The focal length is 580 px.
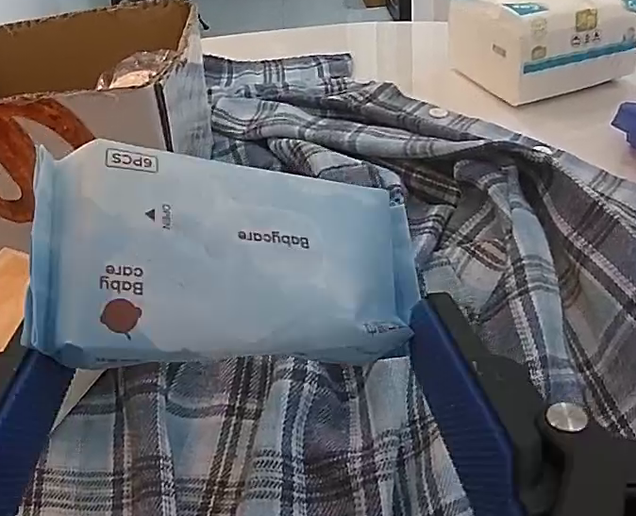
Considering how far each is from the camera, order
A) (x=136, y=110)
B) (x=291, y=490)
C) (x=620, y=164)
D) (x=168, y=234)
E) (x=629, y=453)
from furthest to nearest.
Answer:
(x=620, y=164), (x=136, y=110), (x=291, y=490), (x=168, y=234), (x=629, y=453)

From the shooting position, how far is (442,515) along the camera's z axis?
0.158m

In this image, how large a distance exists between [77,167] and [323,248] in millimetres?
49

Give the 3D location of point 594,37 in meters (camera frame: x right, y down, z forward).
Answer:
(0.203, -0.146, 0.359)

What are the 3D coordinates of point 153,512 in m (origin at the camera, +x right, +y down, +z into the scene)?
(-0.048, 0.082, 0.165)

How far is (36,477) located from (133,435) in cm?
4.1

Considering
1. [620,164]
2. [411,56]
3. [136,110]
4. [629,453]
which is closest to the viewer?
[629,453]

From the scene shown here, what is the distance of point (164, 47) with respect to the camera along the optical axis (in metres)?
0.303

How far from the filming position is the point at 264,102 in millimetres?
373

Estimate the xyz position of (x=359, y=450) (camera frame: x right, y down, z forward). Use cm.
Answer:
(1.4, 6.0, 17.3)

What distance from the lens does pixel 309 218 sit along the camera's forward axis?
11.5cm

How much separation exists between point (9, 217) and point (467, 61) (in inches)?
13.08

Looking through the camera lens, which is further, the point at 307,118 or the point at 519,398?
the point at 307,118

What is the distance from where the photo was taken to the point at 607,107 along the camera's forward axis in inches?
14.57

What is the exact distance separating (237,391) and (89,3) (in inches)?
93.44

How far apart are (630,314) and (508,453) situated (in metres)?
0.158

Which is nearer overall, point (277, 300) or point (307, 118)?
point (277, 300)

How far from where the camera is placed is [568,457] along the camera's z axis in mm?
72

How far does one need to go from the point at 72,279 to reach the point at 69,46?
263 millimetres

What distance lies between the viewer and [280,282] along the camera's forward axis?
4.21 inches

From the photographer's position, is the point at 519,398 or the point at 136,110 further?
the point at 136,110

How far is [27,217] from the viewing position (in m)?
0.224

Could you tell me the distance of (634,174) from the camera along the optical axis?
0.308m
